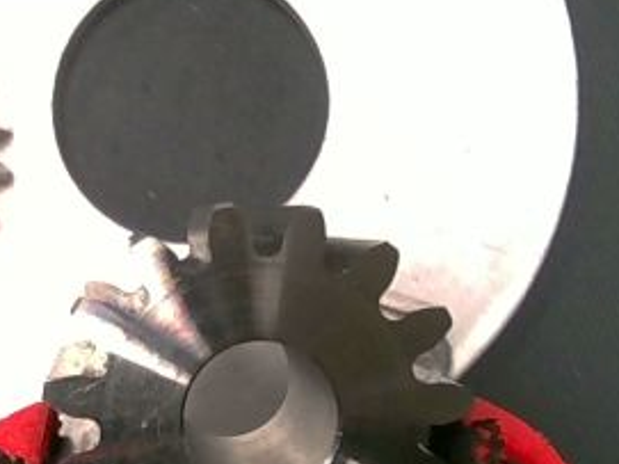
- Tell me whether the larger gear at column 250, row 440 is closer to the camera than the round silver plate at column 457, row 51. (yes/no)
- yes
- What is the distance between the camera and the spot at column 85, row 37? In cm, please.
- 16.6 cm
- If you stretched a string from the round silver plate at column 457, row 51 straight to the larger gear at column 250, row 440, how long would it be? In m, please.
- 0.102 m
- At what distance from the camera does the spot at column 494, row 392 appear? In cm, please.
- 17.6 cm
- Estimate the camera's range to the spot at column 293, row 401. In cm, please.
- 8.5 cm
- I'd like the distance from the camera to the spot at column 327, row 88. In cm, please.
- 16.9 cm
